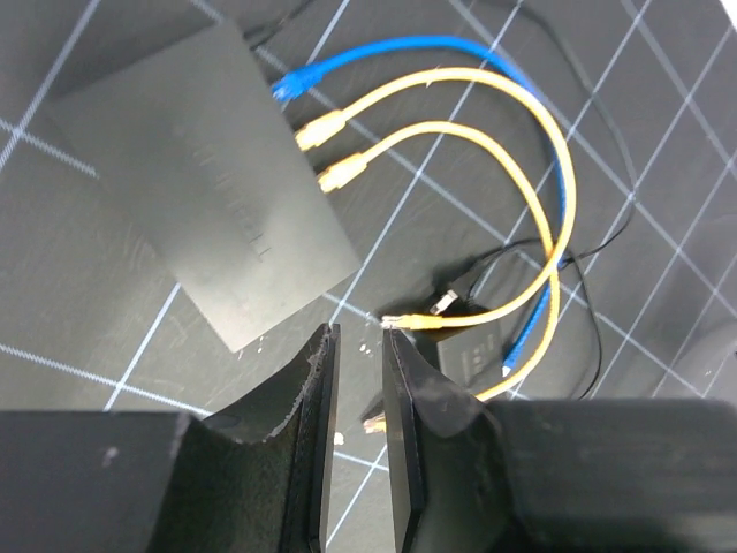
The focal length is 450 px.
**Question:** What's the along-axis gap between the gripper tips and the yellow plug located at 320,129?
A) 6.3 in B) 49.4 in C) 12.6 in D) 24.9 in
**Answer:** A)

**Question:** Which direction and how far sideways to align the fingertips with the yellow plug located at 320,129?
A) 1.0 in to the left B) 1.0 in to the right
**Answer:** A)

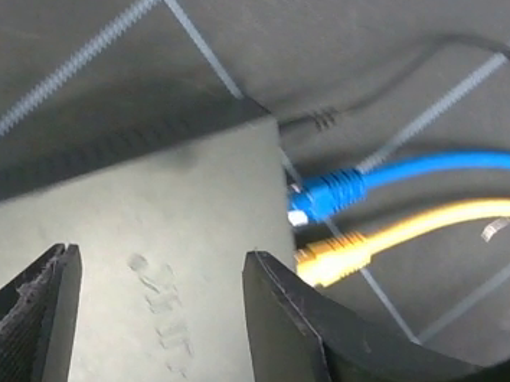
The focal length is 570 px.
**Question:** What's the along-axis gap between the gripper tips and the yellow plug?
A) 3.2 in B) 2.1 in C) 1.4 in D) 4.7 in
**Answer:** C)

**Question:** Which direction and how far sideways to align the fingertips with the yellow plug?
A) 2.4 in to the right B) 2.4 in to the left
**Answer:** A)

